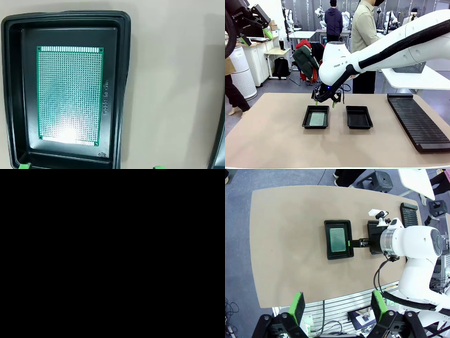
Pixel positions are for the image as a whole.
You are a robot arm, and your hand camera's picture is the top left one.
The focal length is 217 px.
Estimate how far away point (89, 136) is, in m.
0.268
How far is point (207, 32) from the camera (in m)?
0.208
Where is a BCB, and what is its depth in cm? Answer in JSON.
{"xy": [71, 93], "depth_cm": 25.5}
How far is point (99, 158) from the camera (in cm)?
27.3
